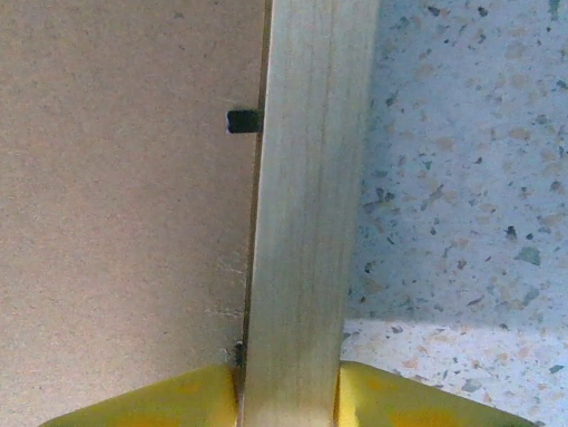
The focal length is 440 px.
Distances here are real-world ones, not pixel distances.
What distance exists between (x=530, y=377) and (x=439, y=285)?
3.3cm

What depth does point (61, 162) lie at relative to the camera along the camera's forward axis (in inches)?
4.18

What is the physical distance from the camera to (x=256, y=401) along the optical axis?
8.9 cm

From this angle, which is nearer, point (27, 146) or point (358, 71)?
point (358, 71)

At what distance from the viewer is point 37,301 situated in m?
0.113

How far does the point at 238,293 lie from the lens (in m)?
0.111

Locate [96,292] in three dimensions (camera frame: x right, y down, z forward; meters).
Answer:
(-0.049, 0.021, 0.111)

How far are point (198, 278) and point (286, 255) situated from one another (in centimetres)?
3.4

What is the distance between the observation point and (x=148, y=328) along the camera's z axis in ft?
0.369

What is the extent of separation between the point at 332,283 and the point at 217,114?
4.8cm

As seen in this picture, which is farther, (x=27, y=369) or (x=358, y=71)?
(x=27, y=369)

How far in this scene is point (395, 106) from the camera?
98mm

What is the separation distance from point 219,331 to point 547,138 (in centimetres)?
8.9

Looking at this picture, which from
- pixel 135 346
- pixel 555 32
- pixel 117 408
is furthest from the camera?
pixel 135 346

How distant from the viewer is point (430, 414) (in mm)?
70

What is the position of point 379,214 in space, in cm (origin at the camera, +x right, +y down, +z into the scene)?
(2.2, 0.0, 10.3)

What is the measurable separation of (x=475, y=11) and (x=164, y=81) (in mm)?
70

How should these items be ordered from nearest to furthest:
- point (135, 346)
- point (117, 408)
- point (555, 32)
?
point (117, 408), point (555, 32), point (135, 346)

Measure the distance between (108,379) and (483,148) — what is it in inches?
4.36

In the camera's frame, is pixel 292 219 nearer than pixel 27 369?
Yes

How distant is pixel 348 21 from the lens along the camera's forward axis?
0.081m

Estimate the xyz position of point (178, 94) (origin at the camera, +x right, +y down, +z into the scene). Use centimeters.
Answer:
(-2.5, -2.8, 10.2)

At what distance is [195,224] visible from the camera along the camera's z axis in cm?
10.8
